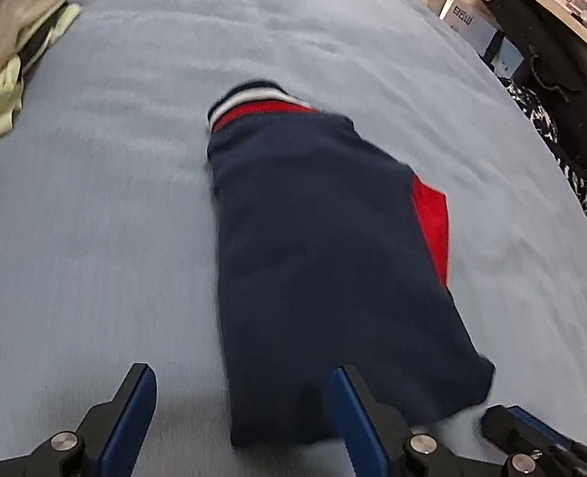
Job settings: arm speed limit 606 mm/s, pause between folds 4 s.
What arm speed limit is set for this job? The arm speed limit is 606 mm/s.
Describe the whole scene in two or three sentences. A dark navy garment with red and white striped trim lies folded on a plain grey surface. Dark gripper parts reach in from the bottom edge of the view. Pale fabric shows at the top left corner, and black-and-white patterned material is at the top right.
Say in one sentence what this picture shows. A folded navy piece of clothing with red and white trim lies on a grey surface in front of a dark gripper.
camera to pixel <446, 369> distance pls
(in inches) Reply in plain English. It's about 6.4 in away.
Is pixel <443, 459> in front of the folded navy garment seen at <330, 270>, as seen from the camera? Yes
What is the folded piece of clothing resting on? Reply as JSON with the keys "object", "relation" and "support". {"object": "folded navy garment", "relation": "on", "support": "grey surface"}
Is pixel <423, 466> at less than 4 in from the camera? Yes
Check which of pixel <336, 83> and pixel <471, 14> is farther from the camera. Reply in plain English. Pixel <471, 14>, by depth.
